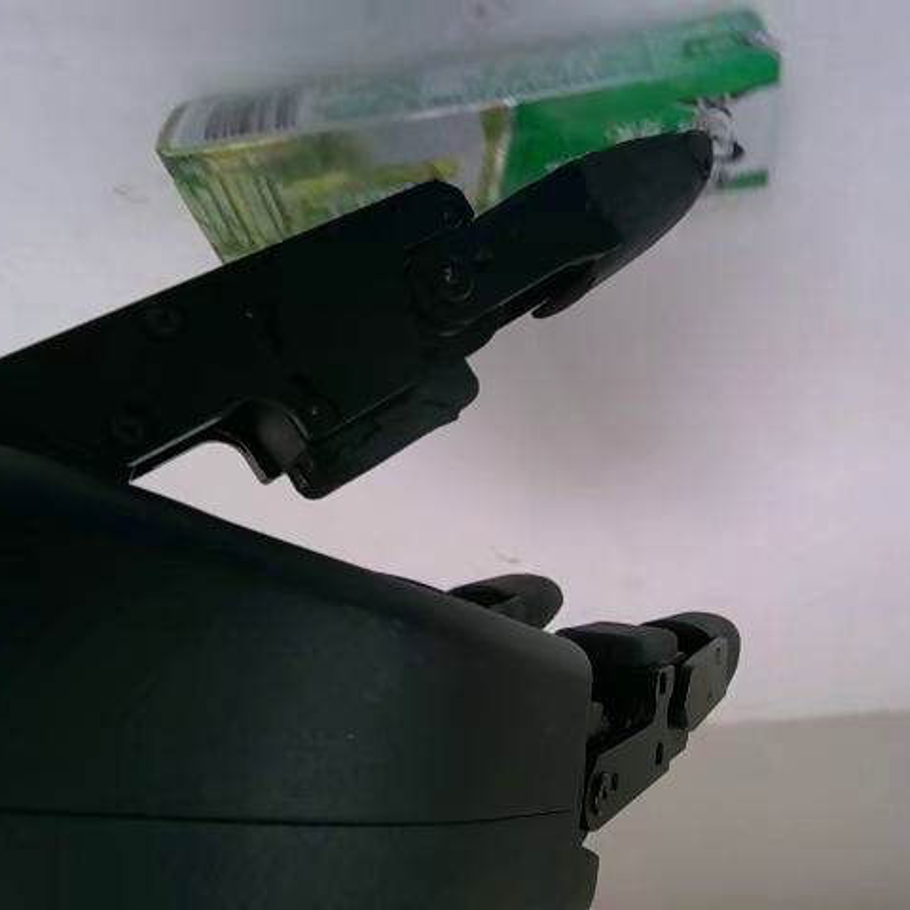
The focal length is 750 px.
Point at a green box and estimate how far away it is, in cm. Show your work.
Position in the image: (469, 116)
Endpoints: (178, 191), (777, 92)
Size in the image = sqrt((777 - 178)^2 + (191 - 92)^2) = 607 px
Physical size: about 14.2 cm
Distance from the camera = focal length * physical size / size in the image = 750 * 14.2 / 607 = 17.5 cm
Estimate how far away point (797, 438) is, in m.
0.308
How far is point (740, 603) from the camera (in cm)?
41.8
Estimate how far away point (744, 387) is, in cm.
28.5
